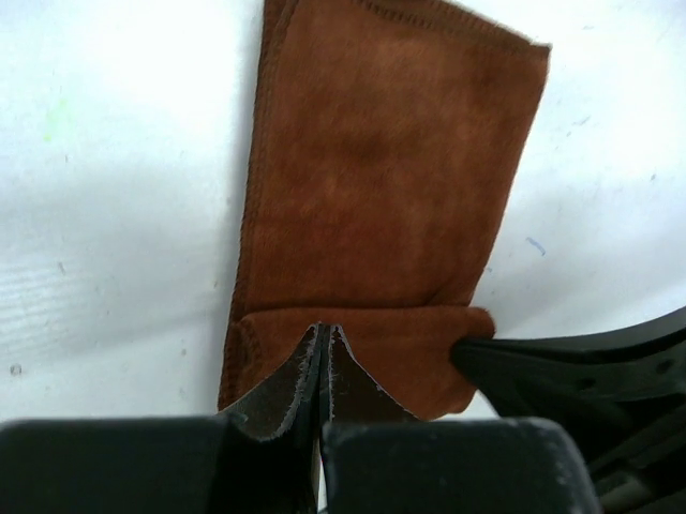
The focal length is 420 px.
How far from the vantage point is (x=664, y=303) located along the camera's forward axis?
38.9cm

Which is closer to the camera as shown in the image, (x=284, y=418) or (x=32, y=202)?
(x=284, y=418)

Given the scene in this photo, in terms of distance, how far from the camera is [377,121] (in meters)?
0.194

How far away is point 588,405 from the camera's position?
0.168 meters

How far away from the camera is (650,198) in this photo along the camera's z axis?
34.0 cm

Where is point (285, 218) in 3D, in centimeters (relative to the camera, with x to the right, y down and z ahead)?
(-3.0, -1.9, 19.3)

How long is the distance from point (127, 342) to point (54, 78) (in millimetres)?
111

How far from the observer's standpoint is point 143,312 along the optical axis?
0.188 m

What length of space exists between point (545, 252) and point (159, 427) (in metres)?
0.308

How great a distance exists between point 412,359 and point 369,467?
200 millimetres

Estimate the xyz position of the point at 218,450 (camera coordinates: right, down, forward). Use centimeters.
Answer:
(-1.0, 1.5, 3.3)

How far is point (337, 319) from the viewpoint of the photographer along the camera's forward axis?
20.7 cm

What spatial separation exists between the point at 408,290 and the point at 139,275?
0.134 metres

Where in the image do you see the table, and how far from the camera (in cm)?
(107,214), 17.3 cm

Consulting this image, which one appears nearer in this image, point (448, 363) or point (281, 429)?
point (281, 429)

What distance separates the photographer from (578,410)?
0.176m

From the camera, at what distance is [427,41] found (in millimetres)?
193

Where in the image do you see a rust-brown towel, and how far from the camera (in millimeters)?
(375, 182), 206 millimeters

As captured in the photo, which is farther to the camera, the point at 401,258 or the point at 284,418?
the point at 401,258
